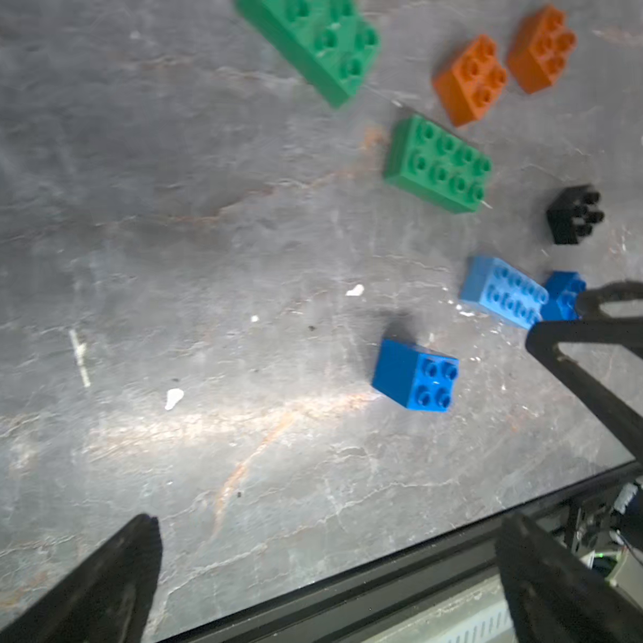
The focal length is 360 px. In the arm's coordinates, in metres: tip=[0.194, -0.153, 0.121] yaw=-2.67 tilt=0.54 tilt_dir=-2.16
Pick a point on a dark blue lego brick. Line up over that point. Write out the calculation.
Dark blue lego brick: pixel (417, 373)
Where the gripper would land: (228, 382)
Offset right in the image ≈ 0.097 m
Offset up in the image ≈ 0.001 m
Image right, in the arm's axes = (cos(yaw), sin(yaw)) = (cos(-2.67), sin(-2.67)) = (-0.891, -0.454)
Image up, in the arm's axes = (-sin(yaw), cos(yaw)) = (0.454, -0.891)
Move = offset right × image right + offset up × image up = 0.097 × (-0.891, -0.454) + 0.001 × (0.454, -0.891) = (-0.086, -0.045) m
Goal = tip + move = (0.194, -0.153) + (-0.086, -0.045) = (0.108, -0.198) m
Length of the move = √((-0.086)² + (-0.045)²) = 0.097 m
Lined up already (within 0.02 m)? 0.097 ≥ 0.02, so no
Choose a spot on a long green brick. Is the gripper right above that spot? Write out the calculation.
Long green brick: pixel (435, 166)
Where the gripper would land: (228, 382)
Offset right in the image ≈ 0.118 m
Offset up in the image ≈ 0.108 m
Image right, in the arm's axes = (cos(yaw), sin(yaw)) = (cos(-2.67), sin(-2.67)) = (-0.891, -0.454)
Image up, in the arm's axes = (-sin(yaw), cos(yaw)) = (0.454, -0.891)
Move = offset right × image right + offset up × image up = 0.118 × (-0.891, -0.454) + 0.108 × (0.454, -0.891) = (-0.056, -0.150) m
Goal = tip + move = (0.194, -0.153) + (-0.056, -0.150) = (0.138, -0.303) m
Length of the move = √((-0.056)² + (-0.150)²) = 0.160 m
Lined up (within 0.02 m)? 0.160 ≥ 0.02, so no
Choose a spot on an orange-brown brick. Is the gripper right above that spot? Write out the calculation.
Orange-brown brick: pixel (471, 83)
Where the gripper would land: (228, 382)
Offset right in the image ≈ 0.144 m
Offset up in the image ≈ 0.153 m
Image right, in the arm's axes = (cos(yaw), sin(yaw)) = (cos(-2.67), sin(-2.67)) = (-0.891, -0.454)
Image up, in the arm's axes = (-sin(yaw), cos(yaw)) = (0.454, -0.891)
Move = offset right × image right + offset up × image up = 0.144 × (-0.891, -0.454) + 0.153 × (0.454, -0.891) = (-0.059, -0.202) m
Goal = tip + move = (0.194, -0.153) + (-0.059, -0.202) = (0.135, -0.355) m
Length of the move = √((-0.059)² + (-0.202)²) = 0.210 m
Lined up (within 0.02 m)? 0.210 ≥ 0.02, so no
